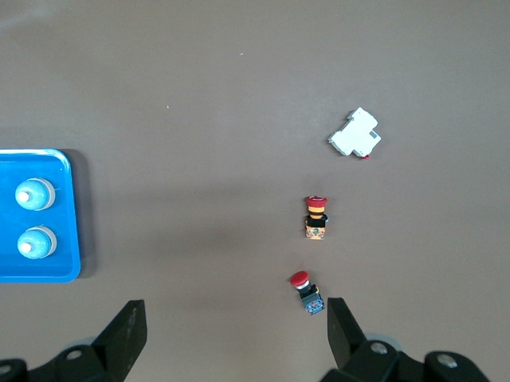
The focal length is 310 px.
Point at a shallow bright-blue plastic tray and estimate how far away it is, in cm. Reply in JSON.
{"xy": [46, 163], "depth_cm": 59.9}
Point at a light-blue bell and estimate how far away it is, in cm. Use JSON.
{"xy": [36, 191], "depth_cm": 57.2}
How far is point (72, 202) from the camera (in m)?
0.578
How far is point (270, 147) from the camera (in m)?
0.579
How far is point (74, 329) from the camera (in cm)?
65.3
